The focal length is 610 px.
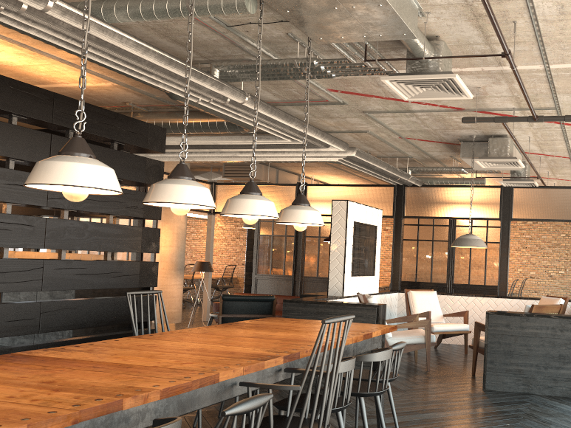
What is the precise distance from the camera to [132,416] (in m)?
2.45

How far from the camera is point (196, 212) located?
17.7 m

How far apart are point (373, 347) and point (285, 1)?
247cm

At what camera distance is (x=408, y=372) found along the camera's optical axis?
23.4 ft

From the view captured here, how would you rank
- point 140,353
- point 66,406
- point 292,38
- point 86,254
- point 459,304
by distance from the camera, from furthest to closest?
point 459,304 → point 86,254 → point 292,38 → point 140,353 → point 66,406

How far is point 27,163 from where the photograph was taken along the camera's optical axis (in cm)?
643

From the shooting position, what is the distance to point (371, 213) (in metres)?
9.06

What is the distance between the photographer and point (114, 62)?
5.28 meters

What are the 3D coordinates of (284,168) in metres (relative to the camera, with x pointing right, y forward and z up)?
(0.01, 12.87, 0.91)

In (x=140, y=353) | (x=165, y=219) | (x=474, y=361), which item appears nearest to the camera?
(x=140, y=353)

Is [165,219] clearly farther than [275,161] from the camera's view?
Yes

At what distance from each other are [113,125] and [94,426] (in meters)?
5.18

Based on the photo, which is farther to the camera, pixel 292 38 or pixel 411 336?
pixel 411 336

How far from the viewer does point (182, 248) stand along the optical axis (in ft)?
40.8

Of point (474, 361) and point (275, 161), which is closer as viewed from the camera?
point (474, 361)

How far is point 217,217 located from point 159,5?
14463 mm

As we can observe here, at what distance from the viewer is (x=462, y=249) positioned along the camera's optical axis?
11.5 metres

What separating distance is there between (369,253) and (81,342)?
3957 mm

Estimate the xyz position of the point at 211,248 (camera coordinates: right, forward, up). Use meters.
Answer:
(-1.38, 12.92, -0.69)

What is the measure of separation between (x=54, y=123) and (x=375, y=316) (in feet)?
11.8

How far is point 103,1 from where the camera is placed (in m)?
4.60

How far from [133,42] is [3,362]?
2.45 metres

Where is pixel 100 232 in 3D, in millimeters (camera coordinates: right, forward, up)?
(-1796, 6949, -199)
